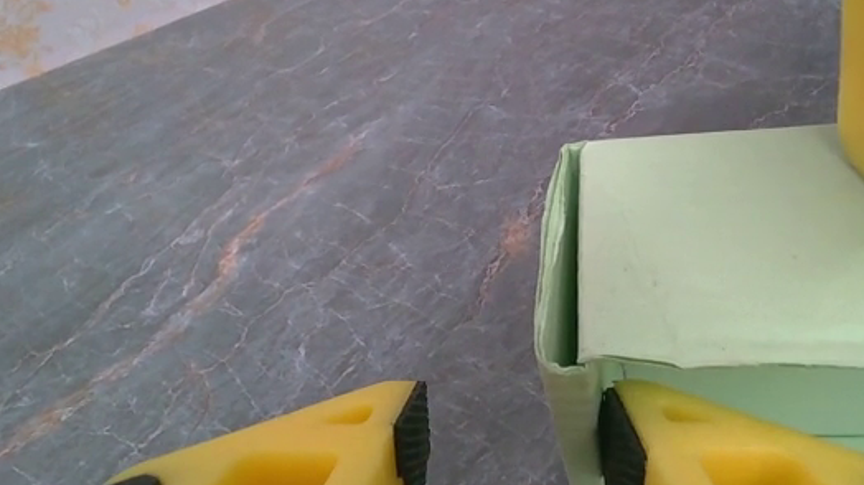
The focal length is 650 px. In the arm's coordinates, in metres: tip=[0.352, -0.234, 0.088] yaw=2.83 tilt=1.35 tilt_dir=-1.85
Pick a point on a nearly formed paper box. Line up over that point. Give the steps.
Nearly formed paper box: at (729, 268)
Going straight down, the gripper lands: below the image
Error right in the image ≈ 0.031 m
Error up in the image ≈ 0.006 m
Image right, in the arm's axes = (cos(yaw), sin(yaw)) = (cos(2.83), sin(2.83)) = (-0.952, 0.307)
Image up, in the arm's axes = (-sin(yaw), cos(yaw)) = (-0.307, -0.952)
Move = error right × image right + error up × image up = 0.031 × (-0.952, 0.307) + 0.006 × (-0.307, -0.952) = (-0.031, 0.004) m
Goal = tip + move = (0.352, -0.234) + (-0.031, 0.004) = (0.321, -0.230) m
Distance to move = √((-0.031)² + 0.004²) = 0.031 m
Lined up already (within 0.02 m)? 0.031 ≥ 0.02, so no
